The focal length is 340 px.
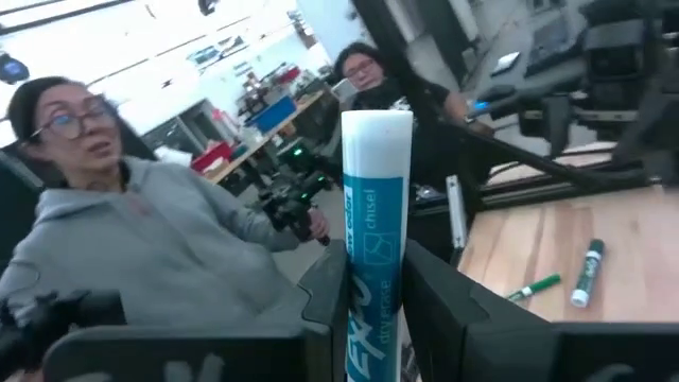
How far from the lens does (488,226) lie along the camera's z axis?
2.325 ft

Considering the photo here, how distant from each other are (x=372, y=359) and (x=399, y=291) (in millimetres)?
20

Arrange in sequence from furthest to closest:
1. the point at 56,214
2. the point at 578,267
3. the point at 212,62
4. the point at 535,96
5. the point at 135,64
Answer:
1. the point at 212,62
2. the point at 135,64
3. the point at 56,214
4. the point at 578,267
5. the point at 535,96

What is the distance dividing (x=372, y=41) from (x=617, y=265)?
1.741ft

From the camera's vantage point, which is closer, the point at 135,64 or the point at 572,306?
the point at 572,306

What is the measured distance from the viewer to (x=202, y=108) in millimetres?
4324

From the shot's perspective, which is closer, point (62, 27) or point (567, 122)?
point (567, 122)

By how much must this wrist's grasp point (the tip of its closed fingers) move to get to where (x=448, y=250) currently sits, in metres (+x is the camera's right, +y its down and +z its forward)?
(0.229, 0.110, 0.657)

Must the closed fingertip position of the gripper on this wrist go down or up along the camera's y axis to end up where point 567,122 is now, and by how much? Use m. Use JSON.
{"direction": "up", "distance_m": 0.095}

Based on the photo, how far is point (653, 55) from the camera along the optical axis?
32.5cm

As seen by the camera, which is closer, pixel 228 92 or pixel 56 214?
pixel 56 214

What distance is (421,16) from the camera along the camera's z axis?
393.1 centimetres

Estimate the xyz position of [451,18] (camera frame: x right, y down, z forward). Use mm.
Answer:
(1320, -2076, 4071)

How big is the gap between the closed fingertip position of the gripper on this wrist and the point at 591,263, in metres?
0.525

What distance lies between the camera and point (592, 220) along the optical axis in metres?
0.572

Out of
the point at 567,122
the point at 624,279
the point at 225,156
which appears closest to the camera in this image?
the point at 567,122

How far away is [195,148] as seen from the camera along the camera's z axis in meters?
4.213

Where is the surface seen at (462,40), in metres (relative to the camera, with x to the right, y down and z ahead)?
(1.475, -1.847, 4.156)

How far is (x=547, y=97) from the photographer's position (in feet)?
1.273

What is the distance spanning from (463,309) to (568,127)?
0.395 meters

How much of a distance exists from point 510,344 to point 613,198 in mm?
697

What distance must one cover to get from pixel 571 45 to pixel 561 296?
0.800 m

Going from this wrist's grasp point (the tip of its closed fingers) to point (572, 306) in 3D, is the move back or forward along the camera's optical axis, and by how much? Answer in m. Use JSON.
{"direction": "forward", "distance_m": 0.364}

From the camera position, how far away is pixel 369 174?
0.277 ft

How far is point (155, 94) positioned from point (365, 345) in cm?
468.2

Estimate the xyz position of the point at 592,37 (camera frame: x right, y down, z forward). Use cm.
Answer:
(26.1, -16.1, 35.3)

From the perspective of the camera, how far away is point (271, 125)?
3.618 meters
